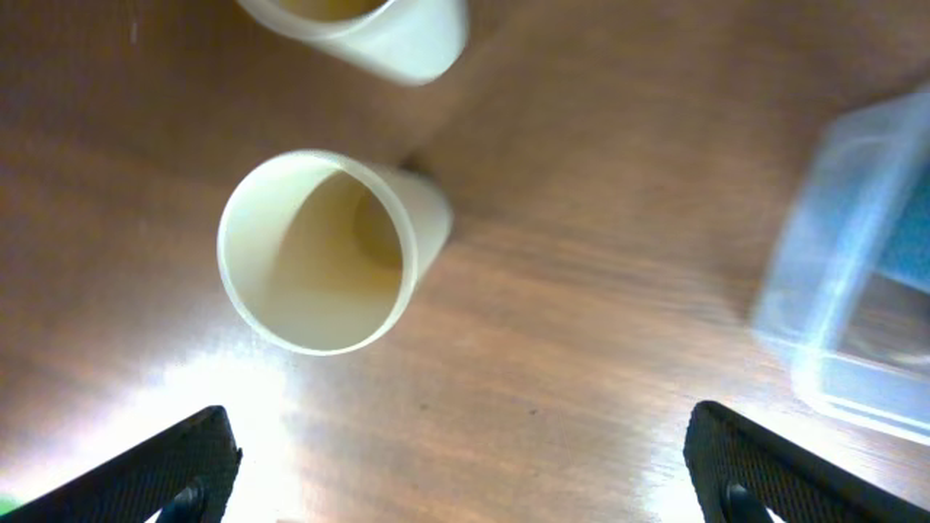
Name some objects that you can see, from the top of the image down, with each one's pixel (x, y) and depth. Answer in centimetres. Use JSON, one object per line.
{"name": "clear plastic container", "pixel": [901, 143], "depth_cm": 22.9}
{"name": "white cup", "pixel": [256, 307], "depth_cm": 23.0}

